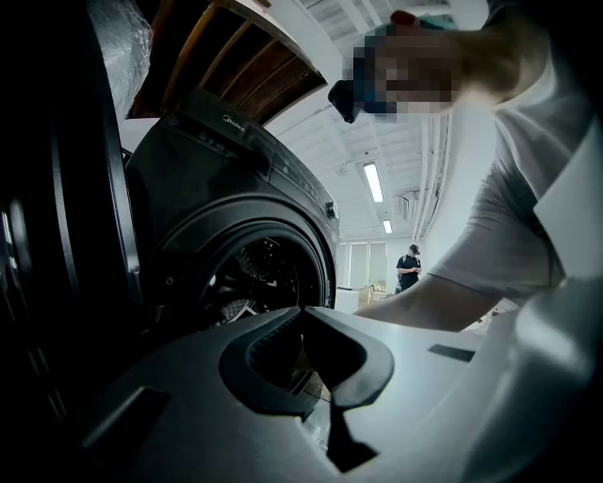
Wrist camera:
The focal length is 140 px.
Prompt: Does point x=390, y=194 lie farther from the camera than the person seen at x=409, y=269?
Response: yes

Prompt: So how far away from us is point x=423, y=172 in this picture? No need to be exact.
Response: 175 centimetres, roughly.

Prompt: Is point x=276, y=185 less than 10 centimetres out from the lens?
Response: no

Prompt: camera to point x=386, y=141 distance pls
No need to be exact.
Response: 179 centimetres from the camera.

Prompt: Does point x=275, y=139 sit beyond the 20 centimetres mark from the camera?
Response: yes

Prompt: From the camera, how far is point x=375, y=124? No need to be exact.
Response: Roughly 158 centimetres from the viewpoint.

